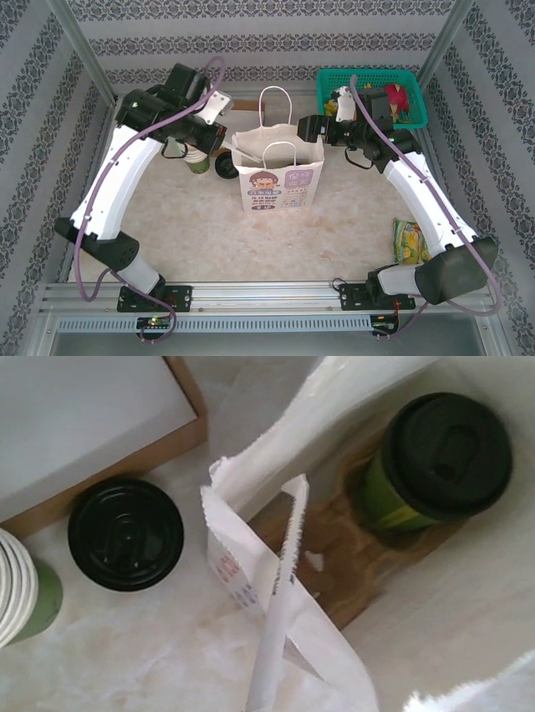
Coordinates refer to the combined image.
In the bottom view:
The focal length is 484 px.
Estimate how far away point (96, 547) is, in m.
0.382
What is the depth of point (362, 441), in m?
0.411
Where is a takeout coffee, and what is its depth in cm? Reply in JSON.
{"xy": [441, 461], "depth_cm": 31.0}
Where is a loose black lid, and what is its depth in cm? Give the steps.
Position in the image: (126, 531)
Opposite edges: (67, 534), (183, 534)
Apparent size = 183 - 67 = 116 px
Real size ≈ 8.8 cm
Distance from the camera = focal length × real size / apparent size = 484 × 8.8 / 116 = 36.7 cm
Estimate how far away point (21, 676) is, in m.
0.398
